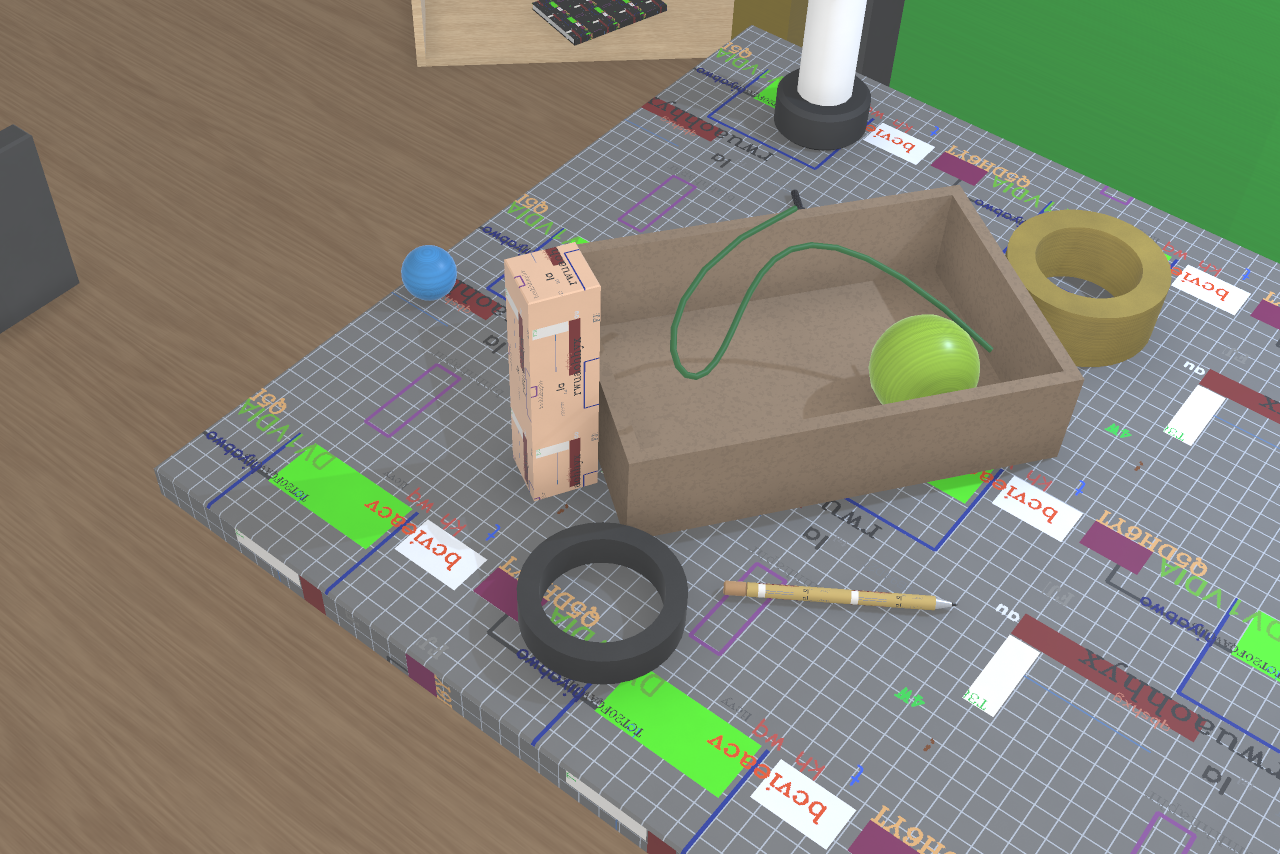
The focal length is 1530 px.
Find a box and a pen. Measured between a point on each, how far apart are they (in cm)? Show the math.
Box: pixel (554, 368), depth ~ 90.7 cm
Pen: pixel (834, 595), depth ~ 93.7 cm
Difference in the image plane ~ 21.8 cm
Depth difference = 93.7 - 90.7 = 3.0 cm
Total distance = sqrt(difference in the image plane**2 + depth difference**2) = sqrt(21.8**2 + 3.0**2) = 22.0 cm
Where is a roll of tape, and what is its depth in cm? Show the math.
Position in the image: (1101, 264)
Edge pixels: (1057, 211), (1143, 346)
Apparent span = sqrt((1143 - 1057)**2 + (346 - 211)**2) = 160 px
True span ~ 11.9 cm
Distance = focal length * true span / apparent span = 1530 * 11.9 / 160 = 113.8 cm
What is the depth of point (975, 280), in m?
1.083
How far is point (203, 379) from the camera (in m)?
2.260
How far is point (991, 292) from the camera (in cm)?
106.1
